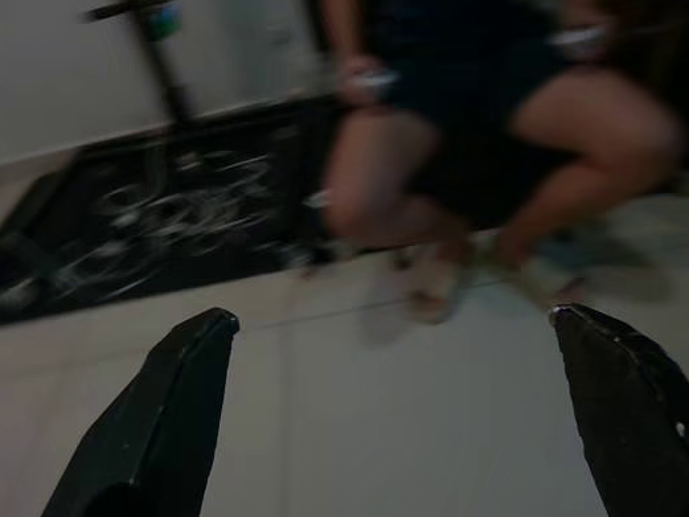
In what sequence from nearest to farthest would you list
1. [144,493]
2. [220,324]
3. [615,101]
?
[144,493]
[220,324]
[615,101]

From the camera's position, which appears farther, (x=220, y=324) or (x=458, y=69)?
(x=458, y=69)

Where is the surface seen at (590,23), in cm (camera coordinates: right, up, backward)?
(41.0, 39.3, -88.6)

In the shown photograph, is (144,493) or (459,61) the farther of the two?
(459,61)

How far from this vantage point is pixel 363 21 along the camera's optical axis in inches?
39.87

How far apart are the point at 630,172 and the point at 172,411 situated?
3.183 ft

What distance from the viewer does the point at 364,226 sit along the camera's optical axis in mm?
913

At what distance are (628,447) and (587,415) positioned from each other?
0.046 feet

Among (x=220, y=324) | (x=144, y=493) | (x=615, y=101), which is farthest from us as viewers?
(x=615, y=101)

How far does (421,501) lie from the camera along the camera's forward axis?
88.3cm

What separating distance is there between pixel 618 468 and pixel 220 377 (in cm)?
6.7

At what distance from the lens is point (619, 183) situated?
0.907 m

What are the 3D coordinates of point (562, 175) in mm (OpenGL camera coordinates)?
(399, 152, -976)

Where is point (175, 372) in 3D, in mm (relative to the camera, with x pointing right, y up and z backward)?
(-25, -17, -81)

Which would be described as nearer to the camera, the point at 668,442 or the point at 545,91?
the point at 668,442

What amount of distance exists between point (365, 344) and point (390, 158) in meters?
0.427

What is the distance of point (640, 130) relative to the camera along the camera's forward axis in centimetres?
85.8

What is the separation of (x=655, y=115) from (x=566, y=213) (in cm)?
22.0

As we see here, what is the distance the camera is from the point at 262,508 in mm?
924

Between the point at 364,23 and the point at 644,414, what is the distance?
3.425 ft

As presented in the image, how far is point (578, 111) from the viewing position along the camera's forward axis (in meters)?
0.894

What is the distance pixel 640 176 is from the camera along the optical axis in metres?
0.890

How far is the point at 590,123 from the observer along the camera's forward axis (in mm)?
889
